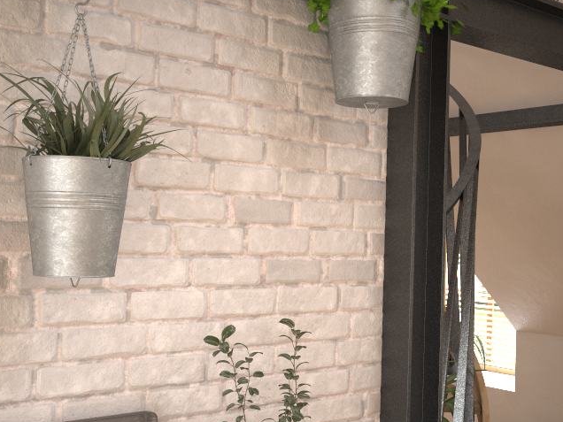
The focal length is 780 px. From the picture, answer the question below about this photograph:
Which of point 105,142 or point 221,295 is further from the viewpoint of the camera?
point 221,295

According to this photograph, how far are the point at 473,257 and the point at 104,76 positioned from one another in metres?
1.67

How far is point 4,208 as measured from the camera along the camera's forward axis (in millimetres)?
1470

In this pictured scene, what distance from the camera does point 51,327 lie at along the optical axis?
1.53 m

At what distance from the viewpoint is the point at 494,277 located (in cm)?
552

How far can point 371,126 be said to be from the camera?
209cm

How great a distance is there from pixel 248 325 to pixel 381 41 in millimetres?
714

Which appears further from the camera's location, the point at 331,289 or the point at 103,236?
the point at 331,289

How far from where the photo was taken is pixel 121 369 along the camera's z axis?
1621 millimetres

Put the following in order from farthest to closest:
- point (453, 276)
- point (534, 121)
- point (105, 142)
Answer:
point (534, 121) > point (453, 276) > point (105, 142)

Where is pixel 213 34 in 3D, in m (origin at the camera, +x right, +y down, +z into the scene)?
(-0.15, -0.40, 1.78)

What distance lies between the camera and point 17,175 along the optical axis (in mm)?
1485

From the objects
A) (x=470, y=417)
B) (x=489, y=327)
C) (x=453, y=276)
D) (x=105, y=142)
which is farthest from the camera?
(x=489, y=327)

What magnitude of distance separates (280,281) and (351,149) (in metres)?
0.41

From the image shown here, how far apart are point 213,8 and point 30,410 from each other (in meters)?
0.95

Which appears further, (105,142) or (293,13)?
(293,13)

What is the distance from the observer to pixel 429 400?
214 centimetres

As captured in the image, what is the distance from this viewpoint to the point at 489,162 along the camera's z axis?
456 centimetres

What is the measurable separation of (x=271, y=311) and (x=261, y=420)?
0.26 m

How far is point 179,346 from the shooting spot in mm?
1708

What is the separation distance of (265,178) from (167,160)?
27cm

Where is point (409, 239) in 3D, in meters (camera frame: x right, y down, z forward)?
(0.33, 0.07, 2.05)

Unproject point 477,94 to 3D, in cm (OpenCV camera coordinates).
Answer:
(104, -62, 418)
